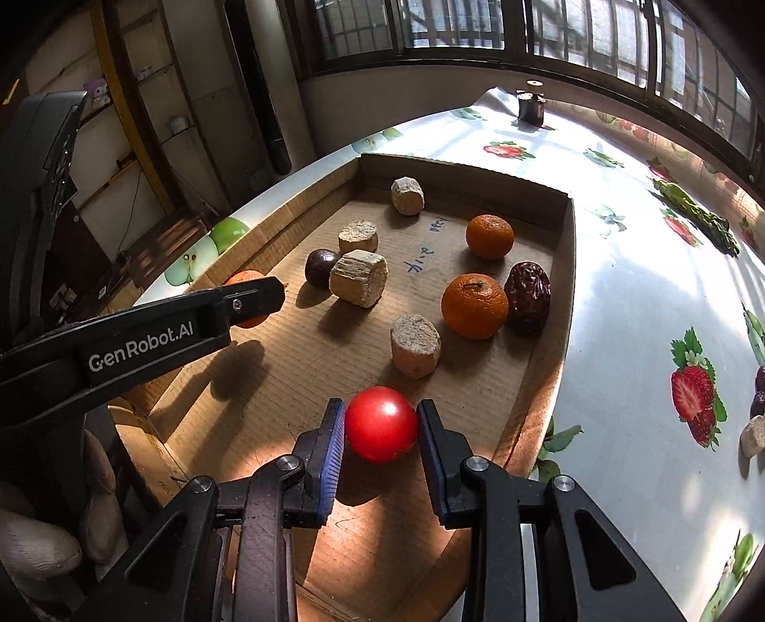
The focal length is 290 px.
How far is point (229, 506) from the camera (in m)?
0.06
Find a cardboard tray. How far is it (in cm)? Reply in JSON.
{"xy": [234, 409], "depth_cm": 14.8}
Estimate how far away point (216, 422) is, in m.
0.14
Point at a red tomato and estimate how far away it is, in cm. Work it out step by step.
Position in the image: (381, 419)
Edge pixels: (363, 390), (397, 457)
Size in pixels = sqrt((397 - 363)^2 + (457 - 390)^2) = 75 px
True size: about 3.0 cm
Depth = focal length * true size / size in pixels = 290 * 3.0 / 75 = 11.6 cm
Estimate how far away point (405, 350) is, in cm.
12.9
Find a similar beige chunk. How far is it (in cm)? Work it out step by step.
Position in the image: (359, 275)
Edge pixels: (348, 301), (369, 251)
Size in pixels = sqrt((369 - 348)^2 + (301 - 251)^2) = 54 px
True size: about 3.0 cm
Depth = focal length * true size / size in pixels = 290 * 3.0 / 54 = 16.1 cm
